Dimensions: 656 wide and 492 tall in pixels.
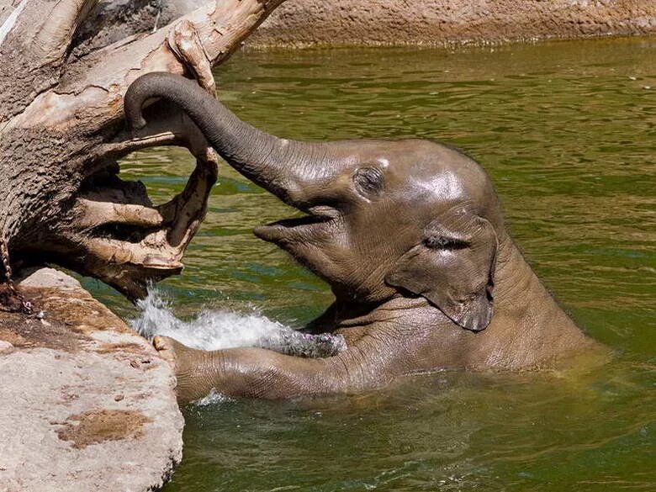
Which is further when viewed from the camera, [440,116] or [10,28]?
[440,116]

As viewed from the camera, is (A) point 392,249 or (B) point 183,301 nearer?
(A) point 392,249

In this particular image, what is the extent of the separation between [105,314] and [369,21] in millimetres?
22980

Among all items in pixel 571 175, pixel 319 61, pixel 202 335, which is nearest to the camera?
pixel 202 335

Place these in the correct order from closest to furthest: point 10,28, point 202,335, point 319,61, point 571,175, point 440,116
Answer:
point 10,28
point 202,335
point 571,175
point 440,116
point 319,61

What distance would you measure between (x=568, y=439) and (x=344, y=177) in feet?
5.85

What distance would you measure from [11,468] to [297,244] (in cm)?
427

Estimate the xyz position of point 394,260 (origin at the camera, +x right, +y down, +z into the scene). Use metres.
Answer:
(0.34, 0.07, 13.10)

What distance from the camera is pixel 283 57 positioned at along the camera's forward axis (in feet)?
110

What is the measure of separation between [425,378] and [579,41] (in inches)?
868

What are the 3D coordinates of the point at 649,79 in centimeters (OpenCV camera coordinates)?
(373, -193, 2945)

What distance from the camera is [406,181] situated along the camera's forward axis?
506 inches

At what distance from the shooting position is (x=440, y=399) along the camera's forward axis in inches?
505

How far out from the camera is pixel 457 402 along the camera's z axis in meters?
12.8

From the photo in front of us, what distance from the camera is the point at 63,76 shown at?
11867 mm

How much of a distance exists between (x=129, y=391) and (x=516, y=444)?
2.45 metres

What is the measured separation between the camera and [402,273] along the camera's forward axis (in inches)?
517

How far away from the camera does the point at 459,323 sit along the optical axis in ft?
43.0

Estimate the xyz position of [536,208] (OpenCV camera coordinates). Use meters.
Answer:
(1.63, -0.30, 19.89)

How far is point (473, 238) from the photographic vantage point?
1284 centimetres

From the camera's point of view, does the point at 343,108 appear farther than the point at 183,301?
Yes

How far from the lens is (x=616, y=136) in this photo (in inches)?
955

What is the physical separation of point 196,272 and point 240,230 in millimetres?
1944
